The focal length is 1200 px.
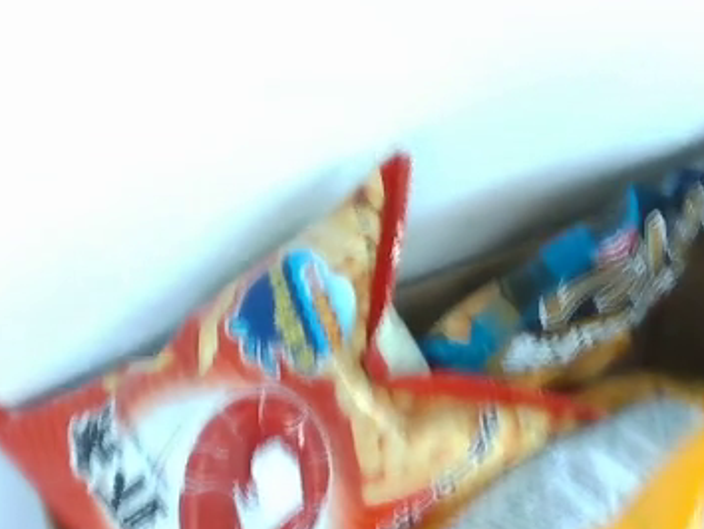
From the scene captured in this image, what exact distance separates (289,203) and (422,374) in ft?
0.297

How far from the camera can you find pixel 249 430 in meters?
0.417

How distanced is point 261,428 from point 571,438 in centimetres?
10.6

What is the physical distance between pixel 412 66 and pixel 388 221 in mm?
58

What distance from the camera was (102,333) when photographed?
48.4 centimetres

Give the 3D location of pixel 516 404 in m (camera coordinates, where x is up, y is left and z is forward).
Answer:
(-0.049, -0.057, 0.419)

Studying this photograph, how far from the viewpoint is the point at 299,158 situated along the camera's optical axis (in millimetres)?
450

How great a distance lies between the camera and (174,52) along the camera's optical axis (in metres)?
0.392

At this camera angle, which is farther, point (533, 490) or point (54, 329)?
point (54, 329)

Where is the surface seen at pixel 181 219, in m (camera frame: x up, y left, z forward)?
(0.017, 0.064, 0.452)

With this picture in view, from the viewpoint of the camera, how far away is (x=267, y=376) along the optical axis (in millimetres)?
418

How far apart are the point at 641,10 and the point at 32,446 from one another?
0.281 meters

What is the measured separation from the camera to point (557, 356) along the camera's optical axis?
458 mm

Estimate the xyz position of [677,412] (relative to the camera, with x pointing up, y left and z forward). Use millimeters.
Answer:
(-49, -107, 404)

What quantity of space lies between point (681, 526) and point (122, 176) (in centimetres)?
22.1

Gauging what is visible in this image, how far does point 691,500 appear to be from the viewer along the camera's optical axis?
0.386 metres

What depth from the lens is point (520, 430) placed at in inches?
16.29

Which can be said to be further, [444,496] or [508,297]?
[508,297]

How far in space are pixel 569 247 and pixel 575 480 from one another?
0.357 feet

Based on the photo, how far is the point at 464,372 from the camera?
1.484 feet
